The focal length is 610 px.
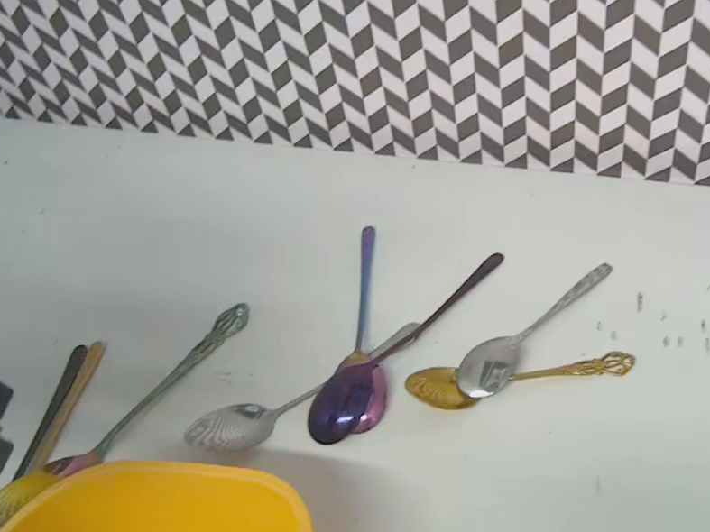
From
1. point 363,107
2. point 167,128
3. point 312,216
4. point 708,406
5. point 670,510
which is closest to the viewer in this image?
point 670,510

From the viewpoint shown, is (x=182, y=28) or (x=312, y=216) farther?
(x=182, y=28)

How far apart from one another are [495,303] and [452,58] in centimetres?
23.9

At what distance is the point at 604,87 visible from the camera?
0.528m

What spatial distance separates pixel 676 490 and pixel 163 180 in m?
0.550

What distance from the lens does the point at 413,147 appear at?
2.156ft

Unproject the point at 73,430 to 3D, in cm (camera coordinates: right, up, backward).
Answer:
(-18.2, -10.5, -47.2)

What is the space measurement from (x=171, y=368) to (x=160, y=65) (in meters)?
0.367

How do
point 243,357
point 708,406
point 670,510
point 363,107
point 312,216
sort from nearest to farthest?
point 670,510, point 708,406, point 243,357, point 312,216, point 363,107

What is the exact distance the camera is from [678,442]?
1.182 ft

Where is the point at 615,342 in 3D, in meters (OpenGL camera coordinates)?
(0.197, -0.054, -0.425)

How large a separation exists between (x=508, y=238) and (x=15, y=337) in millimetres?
399

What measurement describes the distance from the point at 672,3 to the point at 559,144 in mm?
163

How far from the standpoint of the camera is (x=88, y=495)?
0.375 m

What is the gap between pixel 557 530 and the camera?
34.3 cm

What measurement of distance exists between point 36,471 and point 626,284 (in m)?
0.432

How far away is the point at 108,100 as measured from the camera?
0.792 m

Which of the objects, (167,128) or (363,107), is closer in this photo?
(363,107)

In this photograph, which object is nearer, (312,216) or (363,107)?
(312,216)

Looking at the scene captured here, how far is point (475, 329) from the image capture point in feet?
1.517

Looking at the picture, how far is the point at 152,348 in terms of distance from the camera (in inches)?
20.20

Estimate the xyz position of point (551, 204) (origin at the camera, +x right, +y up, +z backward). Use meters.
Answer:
(0.189, 0.055, -0.547)

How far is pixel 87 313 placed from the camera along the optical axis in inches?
21.82
